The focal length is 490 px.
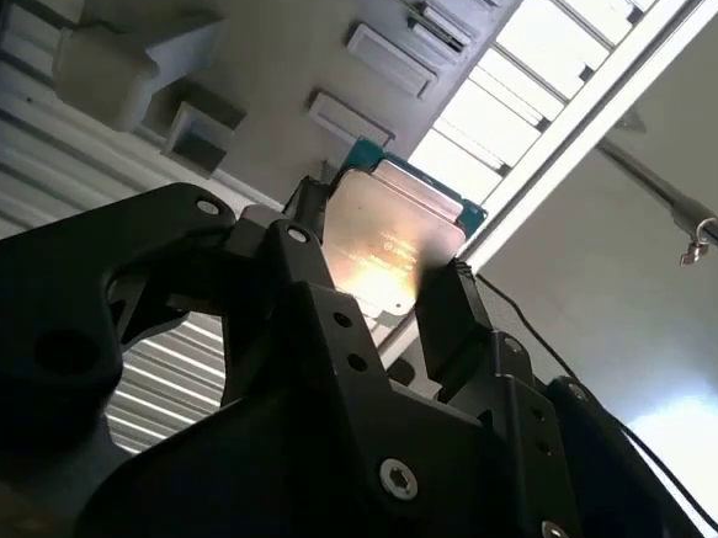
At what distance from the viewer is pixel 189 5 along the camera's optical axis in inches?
11.23

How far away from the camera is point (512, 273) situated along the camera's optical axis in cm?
136.8

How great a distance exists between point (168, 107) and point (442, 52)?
0.181m

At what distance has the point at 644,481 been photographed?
0.090 meters

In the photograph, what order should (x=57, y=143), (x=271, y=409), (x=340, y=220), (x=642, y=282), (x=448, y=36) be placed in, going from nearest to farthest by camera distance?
1. (x=271, y=409)
2. (x=340, y=220)
3. (x=448, y=36)
4. (x=57, y=143)
5. (x=642, y=282)

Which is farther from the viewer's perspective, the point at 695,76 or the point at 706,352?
the point at 706,352

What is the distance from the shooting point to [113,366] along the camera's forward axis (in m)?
0.064

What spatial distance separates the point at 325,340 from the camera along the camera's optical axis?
3.11 inches

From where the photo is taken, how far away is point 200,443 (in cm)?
6.4

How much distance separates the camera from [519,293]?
4.612 ft

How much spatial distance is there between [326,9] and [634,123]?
43.22 inches

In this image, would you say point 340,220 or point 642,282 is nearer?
point 340,220

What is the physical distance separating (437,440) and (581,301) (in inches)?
58.20

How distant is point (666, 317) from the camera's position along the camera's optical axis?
1.432m

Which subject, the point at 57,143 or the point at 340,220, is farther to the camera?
the point at 57,143

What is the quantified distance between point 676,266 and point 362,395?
154.6 cm

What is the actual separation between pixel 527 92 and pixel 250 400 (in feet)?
0.996

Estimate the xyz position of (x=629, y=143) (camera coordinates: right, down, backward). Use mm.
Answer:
(658, -305, -1156)

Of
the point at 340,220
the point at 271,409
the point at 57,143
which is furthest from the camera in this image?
the point at 57,143

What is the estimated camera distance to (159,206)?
0.098 meters

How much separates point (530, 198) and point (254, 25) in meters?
0.221

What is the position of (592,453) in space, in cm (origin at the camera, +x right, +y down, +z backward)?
(4.8, 3.8, -9.8)

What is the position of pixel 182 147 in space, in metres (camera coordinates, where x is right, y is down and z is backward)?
(-0.111, -0.077, -0.307)
